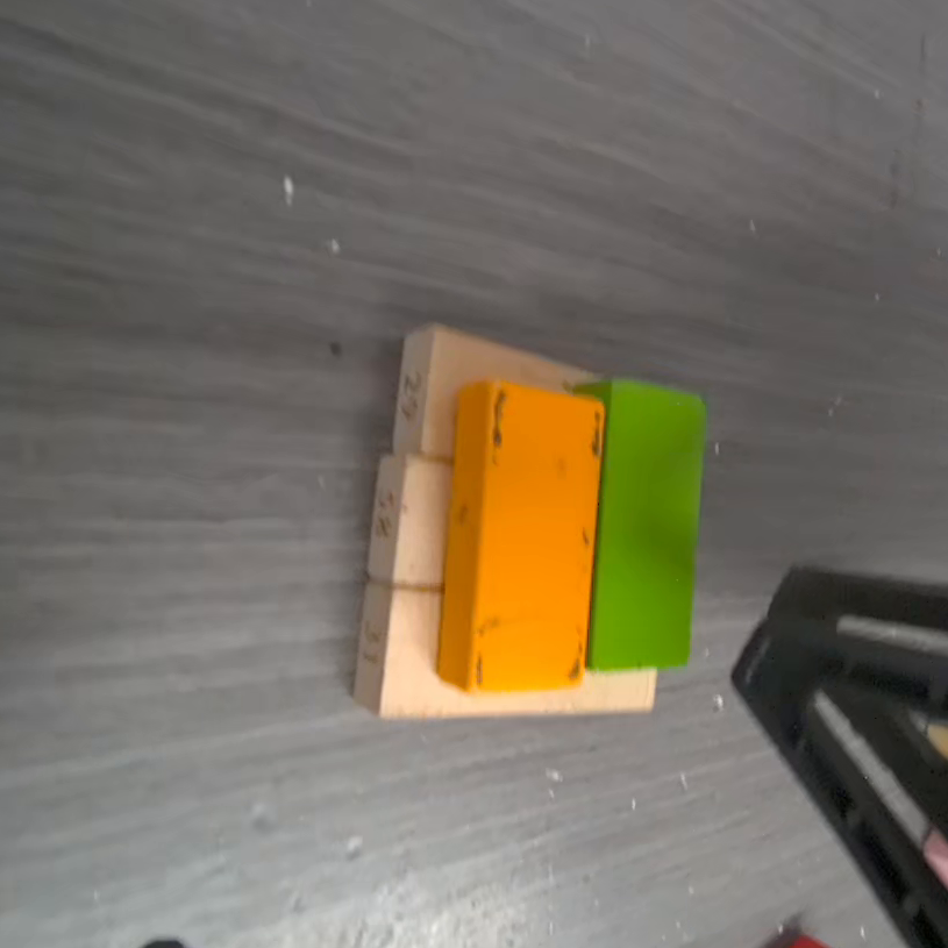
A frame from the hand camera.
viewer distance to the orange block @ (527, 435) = 16 cm.
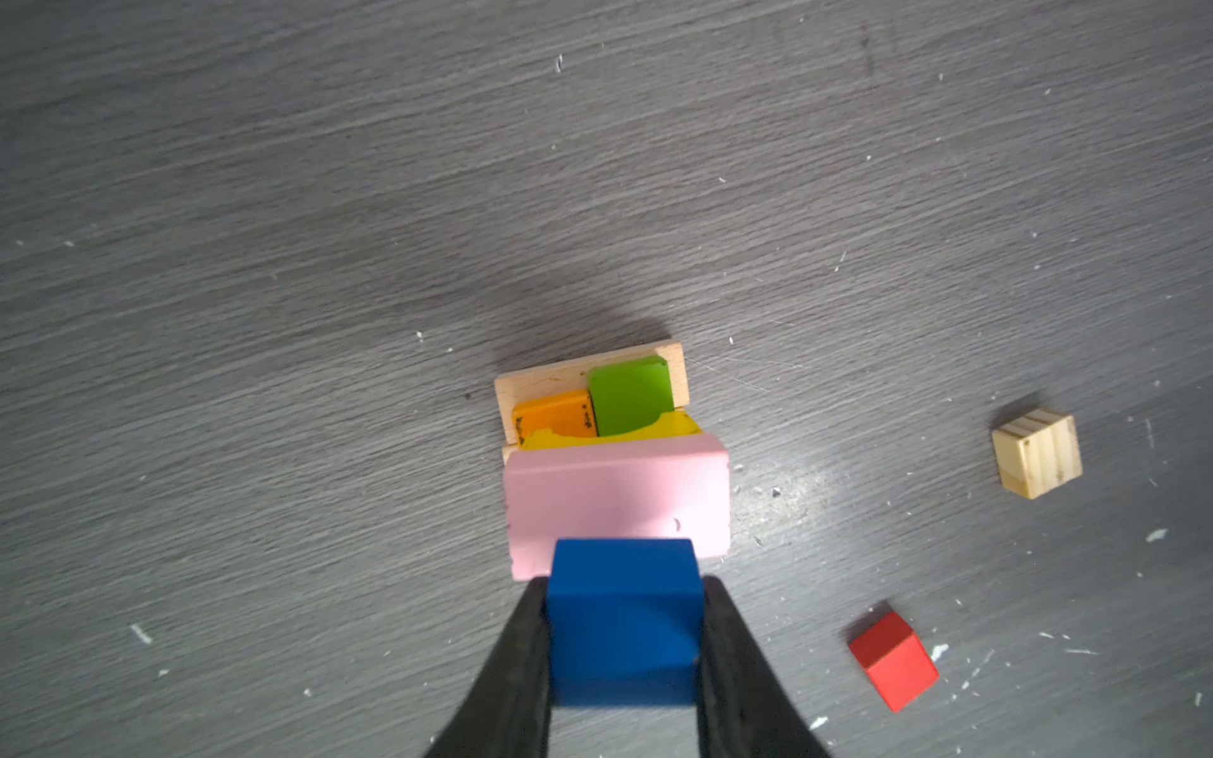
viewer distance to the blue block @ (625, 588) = 8 cm.
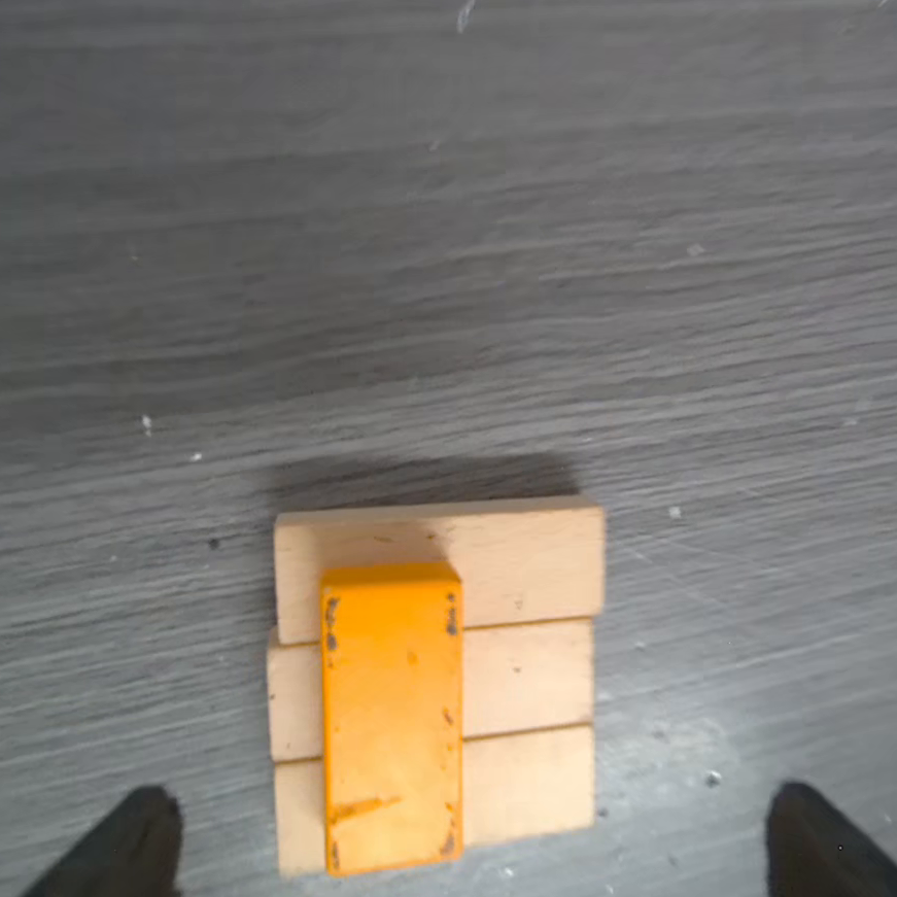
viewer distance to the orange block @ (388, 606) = 14 cm.
